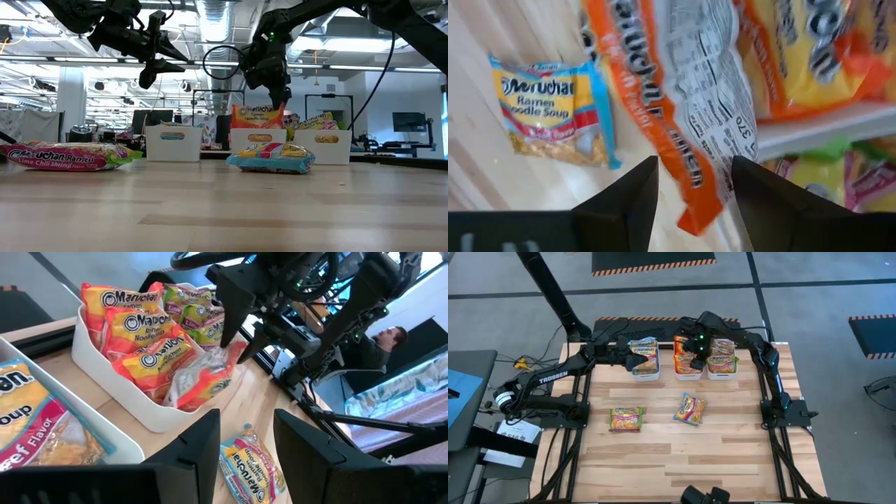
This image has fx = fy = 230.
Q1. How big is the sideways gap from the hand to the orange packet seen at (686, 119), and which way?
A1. 0.5 cm left

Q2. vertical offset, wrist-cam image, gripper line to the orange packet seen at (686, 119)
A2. 2.4 cm up

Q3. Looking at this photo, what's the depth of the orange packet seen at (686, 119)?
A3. 10.0 cm

